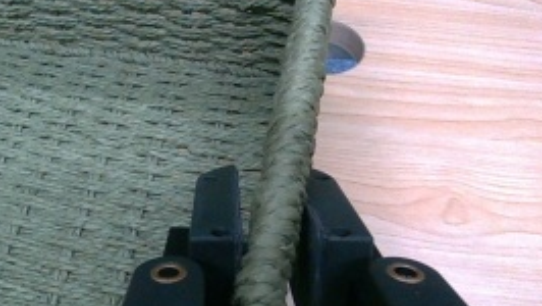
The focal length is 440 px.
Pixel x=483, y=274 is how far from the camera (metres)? It's roughly 0.193m from the lens.
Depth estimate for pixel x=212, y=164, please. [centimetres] It's 21.1cm away.
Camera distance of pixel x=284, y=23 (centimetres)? Somewhere near 22.0cm.
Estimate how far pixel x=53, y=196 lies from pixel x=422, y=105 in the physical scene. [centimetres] About 19.4cm.
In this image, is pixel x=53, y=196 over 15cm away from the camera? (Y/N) Y
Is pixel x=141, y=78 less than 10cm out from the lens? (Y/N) N
